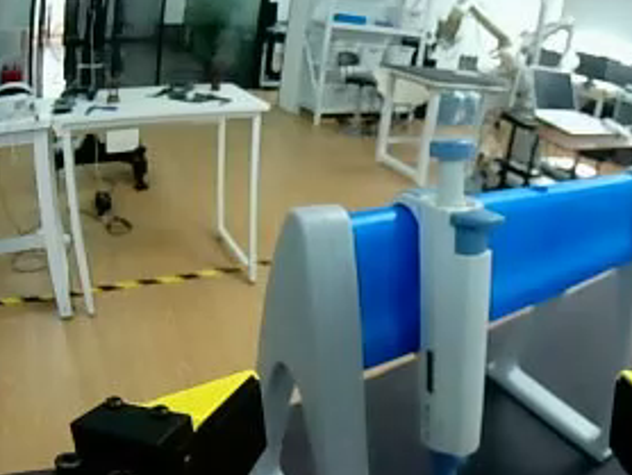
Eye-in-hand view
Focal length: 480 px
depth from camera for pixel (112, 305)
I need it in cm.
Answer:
181.0cm
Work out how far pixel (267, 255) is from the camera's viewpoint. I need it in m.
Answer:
2.260m
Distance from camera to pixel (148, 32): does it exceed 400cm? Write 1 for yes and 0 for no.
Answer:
1
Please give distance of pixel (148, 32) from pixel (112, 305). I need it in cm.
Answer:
423.8cm
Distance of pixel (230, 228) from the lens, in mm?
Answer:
2488mm
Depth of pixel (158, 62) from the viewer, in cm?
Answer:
519.6cm
